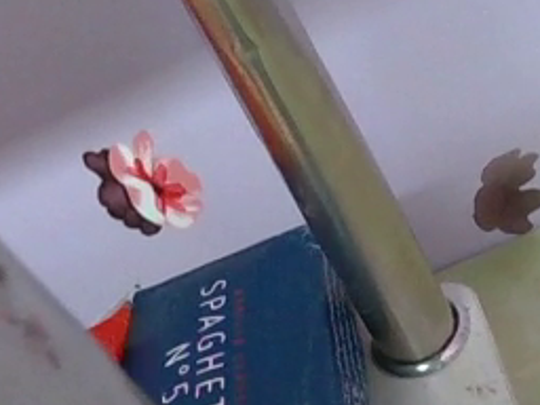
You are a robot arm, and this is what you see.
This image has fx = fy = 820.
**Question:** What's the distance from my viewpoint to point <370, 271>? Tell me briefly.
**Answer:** Its depth is about 8.3 in.

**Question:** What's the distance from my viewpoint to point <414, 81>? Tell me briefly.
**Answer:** Its depth is about 12.1 in.

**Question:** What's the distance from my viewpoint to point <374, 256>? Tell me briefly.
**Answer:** Its depth is about 8.2 in.

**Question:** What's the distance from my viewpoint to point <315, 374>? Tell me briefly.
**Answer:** Its depth is about 8.1 in.

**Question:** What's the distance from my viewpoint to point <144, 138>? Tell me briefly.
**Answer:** Its depth is about 12.4 in.

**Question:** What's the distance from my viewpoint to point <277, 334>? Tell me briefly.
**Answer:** Its depth is about 8.8 in.

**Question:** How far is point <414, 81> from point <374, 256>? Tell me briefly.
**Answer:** roughly 4.6 in

